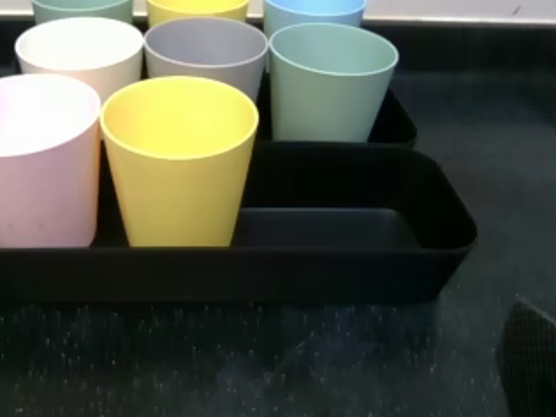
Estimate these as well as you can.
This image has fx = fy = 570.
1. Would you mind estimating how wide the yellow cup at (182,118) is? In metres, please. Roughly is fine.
0.06 metres
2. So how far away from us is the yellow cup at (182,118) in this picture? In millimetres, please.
300 millimetres
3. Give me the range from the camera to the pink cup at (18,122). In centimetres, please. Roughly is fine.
29 centimetres
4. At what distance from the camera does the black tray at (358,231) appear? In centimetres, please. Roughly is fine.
33 centimetres
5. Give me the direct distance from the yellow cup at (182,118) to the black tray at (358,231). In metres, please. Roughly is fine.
0.13 metres
